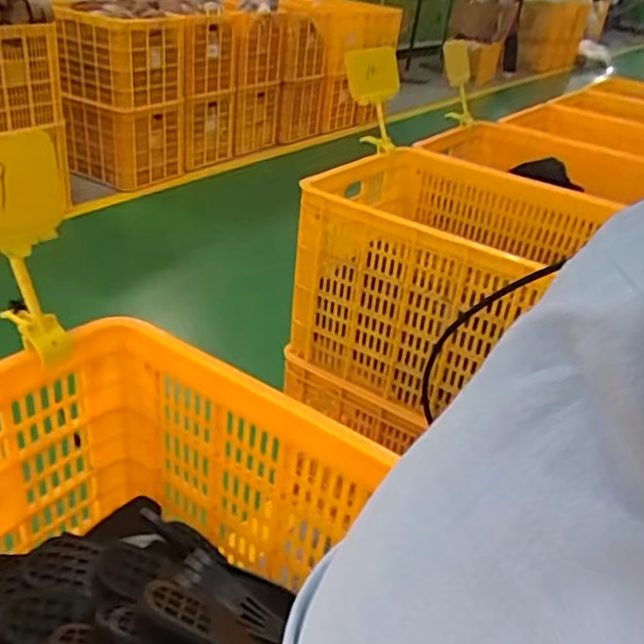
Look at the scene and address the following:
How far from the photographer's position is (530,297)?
1062 millimetres

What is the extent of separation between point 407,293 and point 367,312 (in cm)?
10.5

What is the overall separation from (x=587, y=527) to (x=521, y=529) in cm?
1.5

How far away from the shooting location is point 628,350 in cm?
13.6

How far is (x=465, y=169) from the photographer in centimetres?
145.0

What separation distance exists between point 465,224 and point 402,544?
4.630 ft

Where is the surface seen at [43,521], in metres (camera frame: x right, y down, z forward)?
(-0.333, 0.238, 0.784)

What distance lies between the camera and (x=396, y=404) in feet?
4.271

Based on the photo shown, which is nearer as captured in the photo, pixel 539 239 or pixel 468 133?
pixel 539 239

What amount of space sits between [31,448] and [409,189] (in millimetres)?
1051

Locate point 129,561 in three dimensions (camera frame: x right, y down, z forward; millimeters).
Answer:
(-190, 236, 648)

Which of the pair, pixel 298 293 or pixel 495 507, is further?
pixel 298 293

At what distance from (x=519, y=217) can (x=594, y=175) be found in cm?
75.6

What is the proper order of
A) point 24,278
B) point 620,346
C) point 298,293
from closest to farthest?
point 620,346 < point 24,278 < point 298,293

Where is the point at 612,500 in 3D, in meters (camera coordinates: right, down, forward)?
(0.062, 0.038, 0.141)

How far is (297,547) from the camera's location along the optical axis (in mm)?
710

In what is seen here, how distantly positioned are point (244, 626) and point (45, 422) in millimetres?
317

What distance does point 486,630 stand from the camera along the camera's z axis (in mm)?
154

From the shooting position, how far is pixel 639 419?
135 mm

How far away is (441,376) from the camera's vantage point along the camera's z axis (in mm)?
1231

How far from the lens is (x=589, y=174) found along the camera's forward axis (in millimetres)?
2028

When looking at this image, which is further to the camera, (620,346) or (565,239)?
(565,239)

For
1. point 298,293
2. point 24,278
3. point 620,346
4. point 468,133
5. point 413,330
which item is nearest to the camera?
point 620,346
